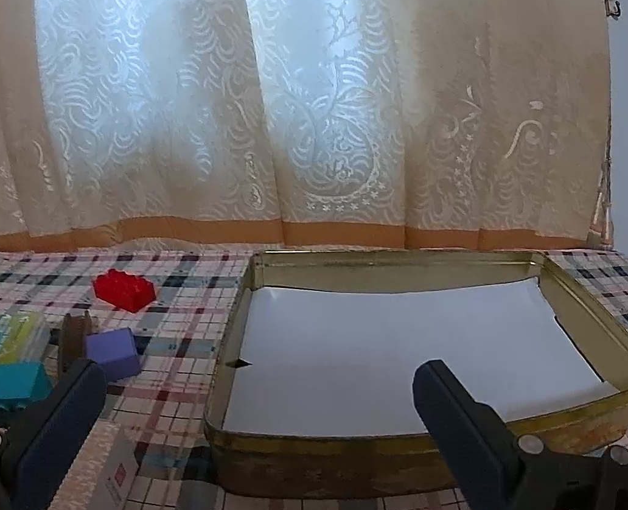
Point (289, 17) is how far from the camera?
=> 334 mm.
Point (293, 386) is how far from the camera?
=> 233 mm.
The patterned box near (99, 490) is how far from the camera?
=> 121 mm.
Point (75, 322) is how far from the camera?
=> 271 mm.
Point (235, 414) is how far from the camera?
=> 208 mm.
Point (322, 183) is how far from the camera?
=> 419 mm.
